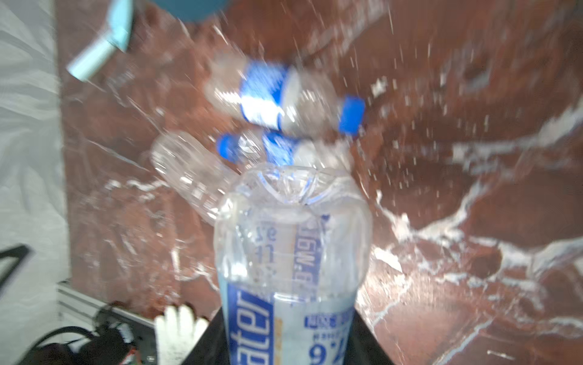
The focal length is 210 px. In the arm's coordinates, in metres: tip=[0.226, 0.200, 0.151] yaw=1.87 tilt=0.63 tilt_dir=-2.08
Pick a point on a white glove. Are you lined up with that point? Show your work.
White glove: at (179, 331)
Going straight down, the gripper lands at: (341, 230)
Gap right in the image ~ -0.253 m
Gap up in the image ~ -0.176 m
Image right, in the arm's axes = (cos(yaw), sin(yaw)) = (cos(1.87), sin(1.87)) = (-0.295, 0.956)
Image up, in the arm's axes = (-sin(yaw), cos(yaw)) = (-0.956, -0.295)
Move = gap right * image right + gap up * image up = -0.253 * (-0.295, 0.956) + (-0.176) * (-0.956, -0.295) = (0.243, -0.190) m
Target = tip + move = (0.226, 0.200) + (0.243, -0.190) = (0.469, 0.010) m
Length of the move = sqrt(0.243**2 + (-0.190)**2) = 0.308 m
Lined up (within 0.02 m)? 0.308 >= 0.02, so no
